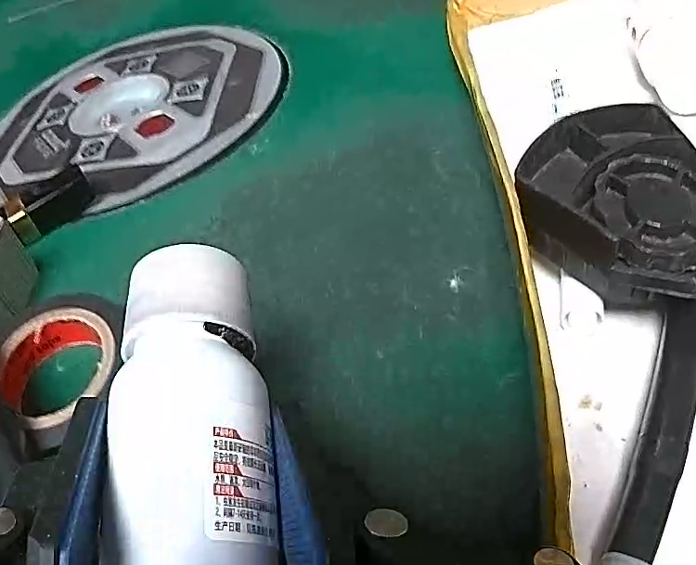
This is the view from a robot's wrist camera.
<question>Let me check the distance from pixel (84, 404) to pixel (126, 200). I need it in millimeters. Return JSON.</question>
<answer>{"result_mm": 154}</answer>
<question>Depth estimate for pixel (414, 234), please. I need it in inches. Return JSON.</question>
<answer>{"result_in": 8.1}</answer>
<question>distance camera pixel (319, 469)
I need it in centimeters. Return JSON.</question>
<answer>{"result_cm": 9.6}</answer>
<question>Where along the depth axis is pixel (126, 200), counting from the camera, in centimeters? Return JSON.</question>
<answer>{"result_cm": 23.6}</answer>
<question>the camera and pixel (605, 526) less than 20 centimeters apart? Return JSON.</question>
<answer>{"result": true}</answer>
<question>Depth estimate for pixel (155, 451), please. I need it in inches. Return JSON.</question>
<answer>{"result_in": 3.7}</answer>
